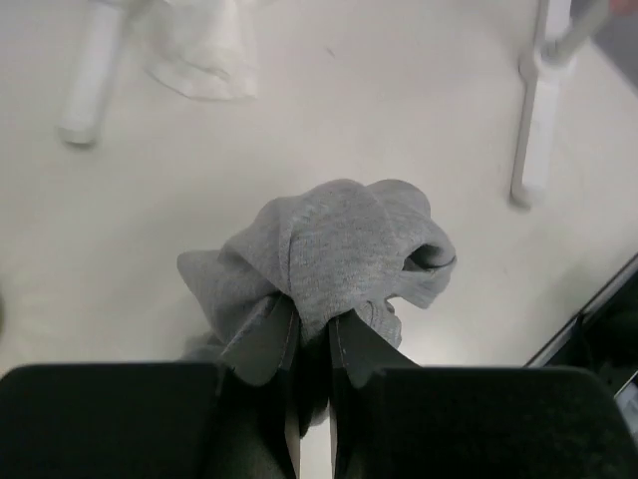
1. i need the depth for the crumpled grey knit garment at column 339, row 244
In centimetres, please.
The camera is 13 centimetres from the crumpled grey knit garment at column 339, row 244.
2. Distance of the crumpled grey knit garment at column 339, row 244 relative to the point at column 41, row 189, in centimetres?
About 41 centimetres, straight-line.
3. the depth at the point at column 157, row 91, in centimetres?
44 centimetres.
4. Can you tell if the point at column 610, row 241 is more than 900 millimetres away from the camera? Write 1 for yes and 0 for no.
0
